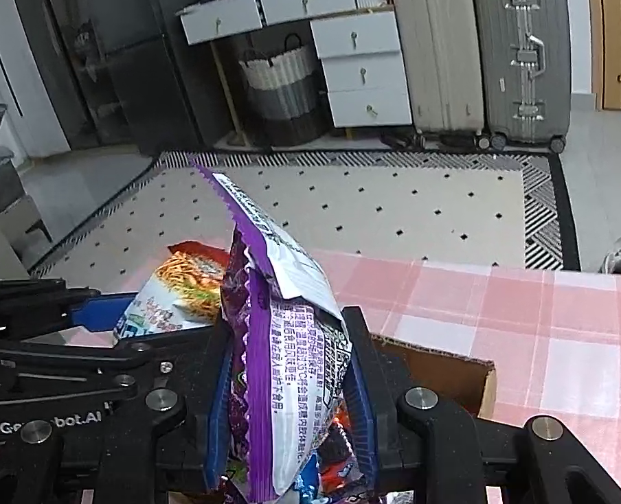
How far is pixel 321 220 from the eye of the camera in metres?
1.652

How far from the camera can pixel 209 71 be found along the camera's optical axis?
227.4 centimetres

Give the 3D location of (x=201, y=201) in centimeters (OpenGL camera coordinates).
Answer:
(-51.9, 23.8, -196.2)

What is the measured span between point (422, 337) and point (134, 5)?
7.743ft

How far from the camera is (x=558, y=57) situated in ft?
4.739

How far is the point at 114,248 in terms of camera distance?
180.0 centimetres

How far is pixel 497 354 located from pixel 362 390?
360 mm

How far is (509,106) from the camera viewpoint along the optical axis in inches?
66.22

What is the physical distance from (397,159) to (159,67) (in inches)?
57.19

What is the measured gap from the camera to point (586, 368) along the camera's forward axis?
34.8 centimetres

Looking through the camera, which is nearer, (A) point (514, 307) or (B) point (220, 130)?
(A) point (514, 307)

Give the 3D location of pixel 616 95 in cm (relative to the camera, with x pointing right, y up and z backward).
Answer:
(175.4, 83.4, -180.2)

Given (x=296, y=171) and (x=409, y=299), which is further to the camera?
(x=296, y=171)

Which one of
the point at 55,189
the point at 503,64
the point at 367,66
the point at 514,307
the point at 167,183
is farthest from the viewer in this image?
the point at 55,189

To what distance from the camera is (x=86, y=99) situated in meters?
2.679

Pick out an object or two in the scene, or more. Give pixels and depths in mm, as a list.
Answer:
- purple snack bag (283,360): 101 mm

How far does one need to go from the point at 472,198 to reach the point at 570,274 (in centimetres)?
116.4

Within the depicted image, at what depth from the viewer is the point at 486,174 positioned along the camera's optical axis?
1653 mm
